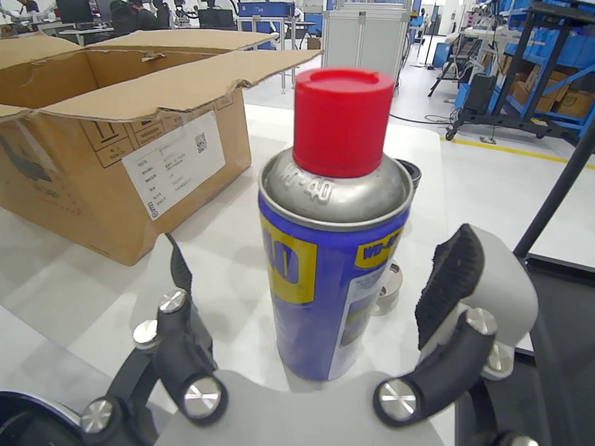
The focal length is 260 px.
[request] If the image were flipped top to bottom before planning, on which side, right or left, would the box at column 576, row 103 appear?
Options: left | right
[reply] right
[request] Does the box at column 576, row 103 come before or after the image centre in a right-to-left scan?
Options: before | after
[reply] before
